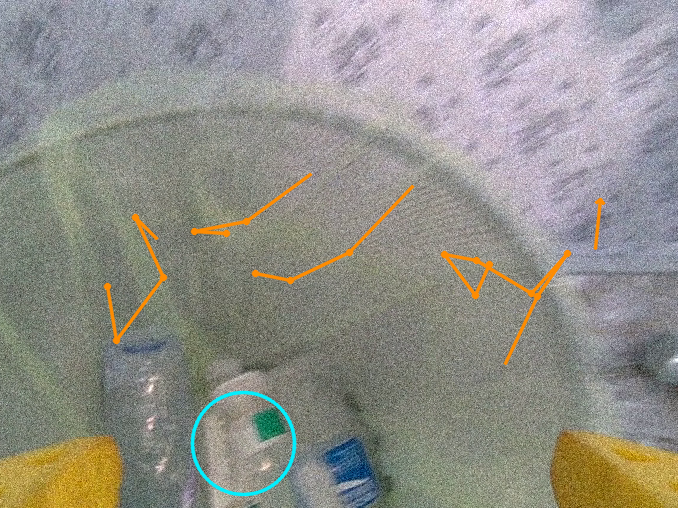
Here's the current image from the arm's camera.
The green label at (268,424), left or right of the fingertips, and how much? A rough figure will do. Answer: About 4cm left.
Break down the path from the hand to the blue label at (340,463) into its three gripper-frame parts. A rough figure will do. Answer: Looks like 1cm right, 19cm down and 18cm forward.
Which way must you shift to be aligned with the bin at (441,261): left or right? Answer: Right, no doubt.
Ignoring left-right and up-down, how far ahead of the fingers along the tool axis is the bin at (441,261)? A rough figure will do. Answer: I'd say 13cm.
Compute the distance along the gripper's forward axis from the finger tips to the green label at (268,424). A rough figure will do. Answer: I'd say 18cm.
